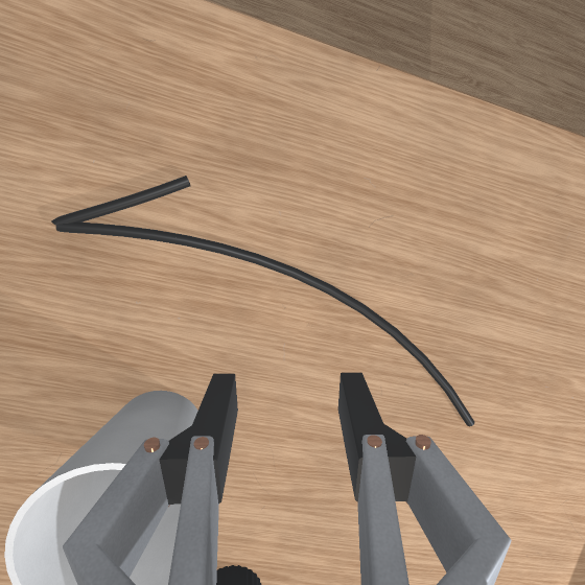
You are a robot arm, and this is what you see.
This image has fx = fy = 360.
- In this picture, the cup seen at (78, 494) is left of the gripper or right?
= left
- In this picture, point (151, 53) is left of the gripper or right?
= left
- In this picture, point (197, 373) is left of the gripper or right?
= left
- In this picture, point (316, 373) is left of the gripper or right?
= right
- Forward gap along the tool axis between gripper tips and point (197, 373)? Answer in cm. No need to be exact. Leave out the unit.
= 8
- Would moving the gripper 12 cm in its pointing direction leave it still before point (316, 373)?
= no
